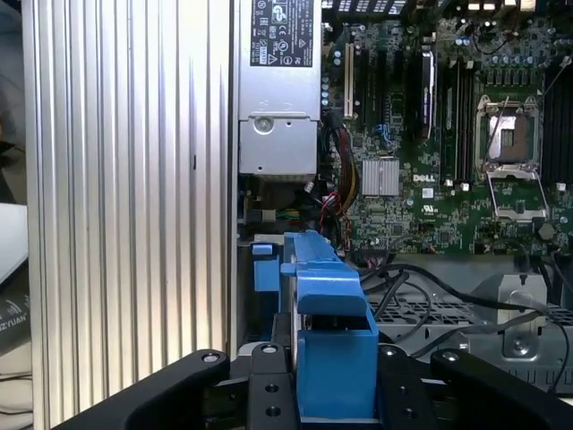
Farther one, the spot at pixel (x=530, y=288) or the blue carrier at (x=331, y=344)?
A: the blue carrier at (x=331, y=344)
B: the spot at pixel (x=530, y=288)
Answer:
B
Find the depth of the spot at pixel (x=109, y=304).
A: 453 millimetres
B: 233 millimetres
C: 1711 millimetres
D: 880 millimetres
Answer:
A
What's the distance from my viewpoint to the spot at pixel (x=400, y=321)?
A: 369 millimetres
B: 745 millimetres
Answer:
A
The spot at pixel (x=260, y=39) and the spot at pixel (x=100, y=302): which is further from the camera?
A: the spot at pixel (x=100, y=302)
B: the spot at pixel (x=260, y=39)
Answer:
A
